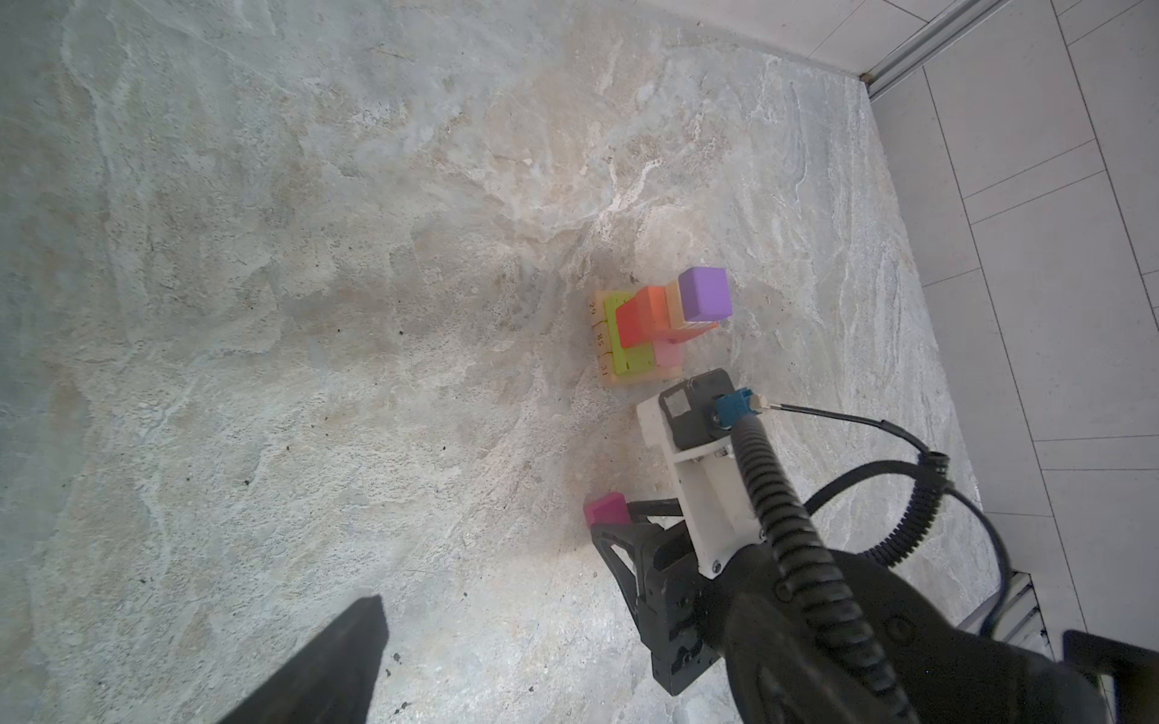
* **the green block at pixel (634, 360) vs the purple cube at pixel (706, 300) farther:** The green block
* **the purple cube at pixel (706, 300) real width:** 3.4 cm
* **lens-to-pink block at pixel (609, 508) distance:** 31.3 cm
